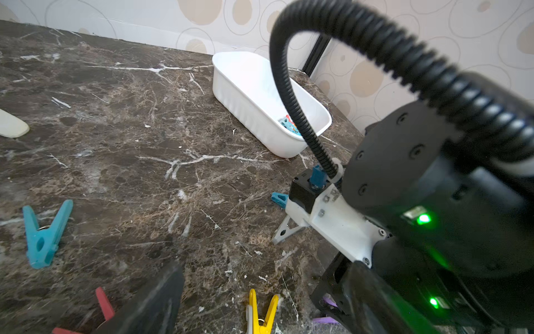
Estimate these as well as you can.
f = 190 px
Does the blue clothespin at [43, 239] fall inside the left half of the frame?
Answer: yes
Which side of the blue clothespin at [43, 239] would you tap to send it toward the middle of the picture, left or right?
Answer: left
